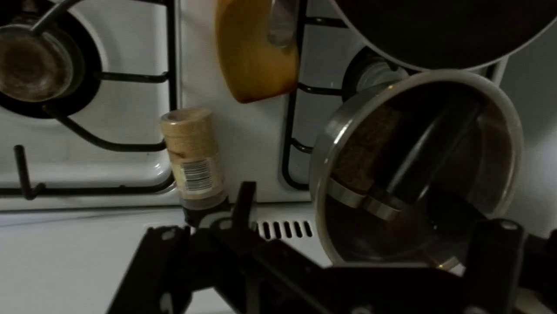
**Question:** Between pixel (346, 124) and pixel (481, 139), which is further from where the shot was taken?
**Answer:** Ranking pixel (481, 139) and pixel (346, 124) by depth, the farther comes out as pixel (481, 139).

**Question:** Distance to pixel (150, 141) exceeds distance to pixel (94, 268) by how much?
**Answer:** Compared with pixel (94, 268), pixel (150, 141) is farther from the lens by 0.054 m.

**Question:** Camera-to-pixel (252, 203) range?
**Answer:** Judging by eye, pixel (252, 203) is 0.136 m from the camera.

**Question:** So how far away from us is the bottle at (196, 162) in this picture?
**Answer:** Judging by eye, the bottle at (196, 162) is 0.266 m from the camera.

